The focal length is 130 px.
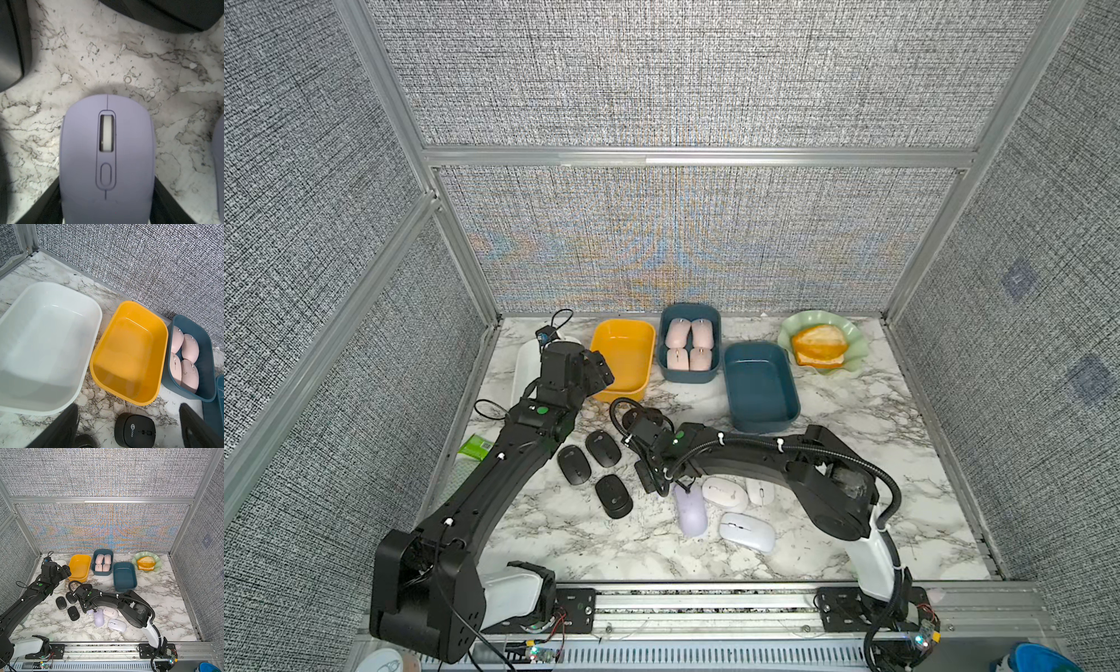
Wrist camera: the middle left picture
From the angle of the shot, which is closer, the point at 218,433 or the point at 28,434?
the point at 28,434

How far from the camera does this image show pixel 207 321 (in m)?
0.452

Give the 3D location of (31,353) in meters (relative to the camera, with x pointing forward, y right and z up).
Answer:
(0.286, -0.168, -0.036)

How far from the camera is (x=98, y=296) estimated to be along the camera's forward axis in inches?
16.28

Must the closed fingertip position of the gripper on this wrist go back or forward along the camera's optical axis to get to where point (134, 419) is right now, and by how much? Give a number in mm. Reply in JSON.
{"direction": "forward", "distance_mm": 159}

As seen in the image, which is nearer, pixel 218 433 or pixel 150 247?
pixel 218 433

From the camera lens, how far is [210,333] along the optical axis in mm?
483

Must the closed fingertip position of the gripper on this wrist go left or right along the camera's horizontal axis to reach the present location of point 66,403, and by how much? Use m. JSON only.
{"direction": "left", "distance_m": 0.082}

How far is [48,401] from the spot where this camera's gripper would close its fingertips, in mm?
219

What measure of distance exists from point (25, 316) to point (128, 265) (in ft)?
1.050

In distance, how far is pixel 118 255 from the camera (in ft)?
1.309

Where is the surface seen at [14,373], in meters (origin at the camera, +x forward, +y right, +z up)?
(0.263, -0.184, -0.067)

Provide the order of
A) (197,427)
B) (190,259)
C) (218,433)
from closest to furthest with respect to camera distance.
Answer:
(197,427) → (218,433) → (190,259)

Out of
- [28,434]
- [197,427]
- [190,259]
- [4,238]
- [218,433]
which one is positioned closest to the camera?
[197,427]

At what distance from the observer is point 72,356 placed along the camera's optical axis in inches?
11.99

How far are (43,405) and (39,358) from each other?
3.49 inches

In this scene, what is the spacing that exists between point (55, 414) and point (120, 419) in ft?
0.416

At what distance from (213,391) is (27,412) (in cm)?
40.4

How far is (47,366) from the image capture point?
282 mm

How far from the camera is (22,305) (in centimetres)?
27.8

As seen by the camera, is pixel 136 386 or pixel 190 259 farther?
pixel 190 259

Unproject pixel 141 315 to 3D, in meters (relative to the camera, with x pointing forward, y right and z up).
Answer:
(0.370, 0.091, 0.058)

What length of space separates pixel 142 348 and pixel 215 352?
1.149 feet

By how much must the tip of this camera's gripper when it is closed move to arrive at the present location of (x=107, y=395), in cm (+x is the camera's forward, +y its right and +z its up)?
(19.3, -1.9, -7.6)

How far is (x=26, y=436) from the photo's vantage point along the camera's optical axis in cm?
22.7

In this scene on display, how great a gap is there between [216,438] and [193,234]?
0.410 m

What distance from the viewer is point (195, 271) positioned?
1.159 feet
